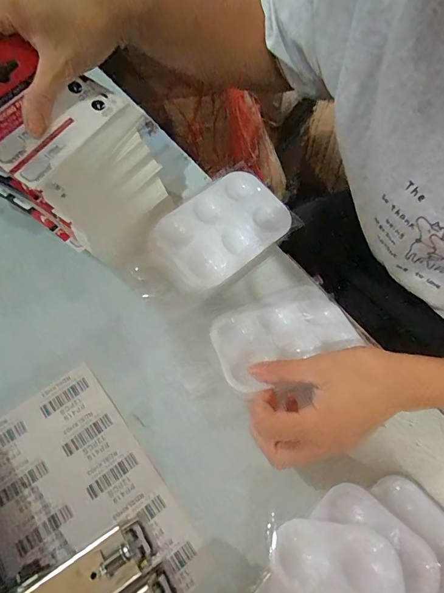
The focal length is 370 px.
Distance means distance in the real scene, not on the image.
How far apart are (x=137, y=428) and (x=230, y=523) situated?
0.348ft

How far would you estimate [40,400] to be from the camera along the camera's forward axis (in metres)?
0.33

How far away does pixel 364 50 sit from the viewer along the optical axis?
0.26 meters

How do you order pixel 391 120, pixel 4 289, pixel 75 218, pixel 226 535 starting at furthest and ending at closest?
pixel 4 289 > pixel 75 218 > pixel 226 535 > pixel 391 120

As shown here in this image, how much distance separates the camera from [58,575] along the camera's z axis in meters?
0.18

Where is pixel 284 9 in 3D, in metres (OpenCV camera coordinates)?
(0.049, -0.225, 0.291)

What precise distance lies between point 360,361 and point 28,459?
0.910ft

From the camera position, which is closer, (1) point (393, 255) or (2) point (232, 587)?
(2) point (232, 587)

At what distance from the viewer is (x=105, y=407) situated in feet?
1.07

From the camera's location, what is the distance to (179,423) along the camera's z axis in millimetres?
320

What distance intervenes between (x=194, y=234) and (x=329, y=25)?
0.20m

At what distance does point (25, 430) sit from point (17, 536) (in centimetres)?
7.7

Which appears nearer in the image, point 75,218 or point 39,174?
point 39,174

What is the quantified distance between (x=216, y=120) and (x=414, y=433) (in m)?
0.90

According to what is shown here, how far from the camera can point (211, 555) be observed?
27.8cm

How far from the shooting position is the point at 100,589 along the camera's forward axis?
178 millimetres

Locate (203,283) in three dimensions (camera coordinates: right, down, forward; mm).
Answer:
(-17, -12, 340)

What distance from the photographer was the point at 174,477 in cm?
30.4

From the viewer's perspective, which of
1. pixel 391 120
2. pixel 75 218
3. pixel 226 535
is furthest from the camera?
pixel 75 218

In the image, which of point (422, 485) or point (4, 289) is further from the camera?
point (4, 289)

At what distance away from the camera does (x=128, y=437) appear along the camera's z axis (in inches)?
12.44

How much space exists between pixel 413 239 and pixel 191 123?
2.750ft

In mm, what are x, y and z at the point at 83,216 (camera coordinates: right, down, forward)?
(-118, -68, 318)
